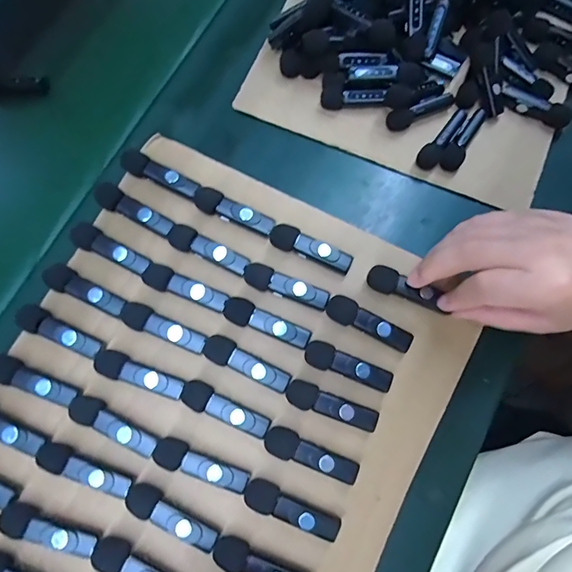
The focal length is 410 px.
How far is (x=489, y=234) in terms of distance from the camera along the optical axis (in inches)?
10.50

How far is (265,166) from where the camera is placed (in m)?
0.392

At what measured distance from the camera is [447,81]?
0.403 meters

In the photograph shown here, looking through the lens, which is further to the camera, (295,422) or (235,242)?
(235,242)

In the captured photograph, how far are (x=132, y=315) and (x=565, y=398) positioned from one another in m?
1.065

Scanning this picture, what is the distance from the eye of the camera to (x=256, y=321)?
29.7cm

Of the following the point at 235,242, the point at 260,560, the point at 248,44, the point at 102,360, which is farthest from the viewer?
the point at 248,44

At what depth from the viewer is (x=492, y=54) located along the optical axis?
0.376m

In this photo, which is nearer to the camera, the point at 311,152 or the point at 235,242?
the point at 235,242

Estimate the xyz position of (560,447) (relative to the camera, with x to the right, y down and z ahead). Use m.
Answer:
(0.247, 0.146, 0.373)

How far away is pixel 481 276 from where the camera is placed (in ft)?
0.831

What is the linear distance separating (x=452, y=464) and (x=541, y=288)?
0.511 feet

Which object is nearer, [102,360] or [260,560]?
[260,560]

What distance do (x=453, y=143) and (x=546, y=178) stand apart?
3.57 inches

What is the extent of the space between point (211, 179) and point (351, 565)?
0.296 m

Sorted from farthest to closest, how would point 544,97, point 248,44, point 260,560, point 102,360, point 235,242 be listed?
point 248,44 → point 544,97 → point 235,242 → point 102,360 → point 260,560

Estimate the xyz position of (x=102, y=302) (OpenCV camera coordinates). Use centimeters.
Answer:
(-13.4, 1.2, 30.1)

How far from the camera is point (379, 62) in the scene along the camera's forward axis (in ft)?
1.258

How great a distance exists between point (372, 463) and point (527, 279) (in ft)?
0.520

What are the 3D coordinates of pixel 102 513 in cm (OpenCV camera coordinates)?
(-12.6, 15.6, 28.4)

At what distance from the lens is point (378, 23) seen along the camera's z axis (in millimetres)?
365

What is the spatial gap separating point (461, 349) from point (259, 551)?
0.655ft

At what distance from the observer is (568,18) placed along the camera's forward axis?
41.9 cm
